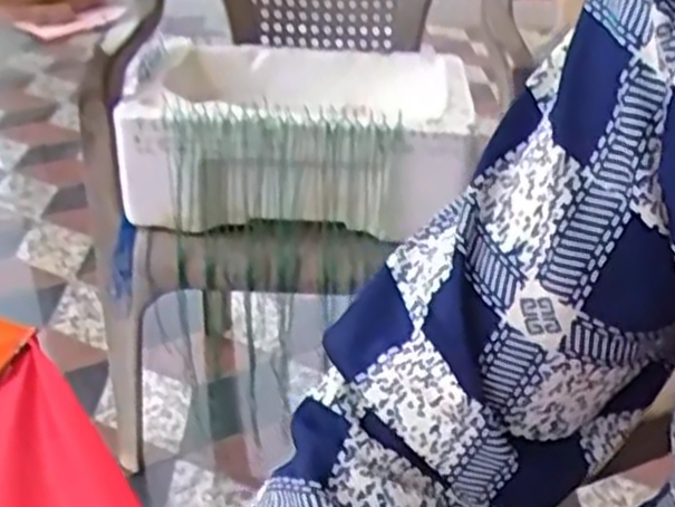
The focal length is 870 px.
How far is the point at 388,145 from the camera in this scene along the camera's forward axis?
881 millimetres

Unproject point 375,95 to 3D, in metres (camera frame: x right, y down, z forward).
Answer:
(0.049, -0.205, 1.133)

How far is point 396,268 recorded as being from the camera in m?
0.303

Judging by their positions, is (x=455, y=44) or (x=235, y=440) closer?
(x=235, y=440)

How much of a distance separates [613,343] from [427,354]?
0.184ft

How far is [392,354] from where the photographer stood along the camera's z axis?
11.04 inches

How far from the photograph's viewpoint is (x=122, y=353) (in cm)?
103.0

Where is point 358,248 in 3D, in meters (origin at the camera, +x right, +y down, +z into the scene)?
(0.023, -0.005, 0.941)

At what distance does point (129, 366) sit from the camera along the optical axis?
102.3cm

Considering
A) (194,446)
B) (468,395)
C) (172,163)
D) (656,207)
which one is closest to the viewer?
(656,207)

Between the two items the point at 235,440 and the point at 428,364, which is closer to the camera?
the point at 428,364

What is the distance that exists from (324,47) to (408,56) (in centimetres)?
13.8

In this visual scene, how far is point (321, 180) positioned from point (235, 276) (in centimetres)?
13.6

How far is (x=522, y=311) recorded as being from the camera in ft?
0.831

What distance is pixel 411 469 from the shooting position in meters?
0.279

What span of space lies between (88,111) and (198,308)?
42.8cm

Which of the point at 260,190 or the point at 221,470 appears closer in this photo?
the point at 260,190

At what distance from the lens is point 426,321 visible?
10.95 inches

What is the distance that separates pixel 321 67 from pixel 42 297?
0.730 m

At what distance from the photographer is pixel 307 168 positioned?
36.05 inches

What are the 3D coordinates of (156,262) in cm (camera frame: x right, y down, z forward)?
(-19.5, 1.0, 94.4)

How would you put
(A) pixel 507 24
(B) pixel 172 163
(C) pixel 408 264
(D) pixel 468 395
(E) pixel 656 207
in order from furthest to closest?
(A) pixel 507 24
(B) pixel 172 163
(C) pixel 408 264
(D) pixel 468 395
(E) pixel 656 207

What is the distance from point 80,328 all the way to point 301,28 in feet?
1.985
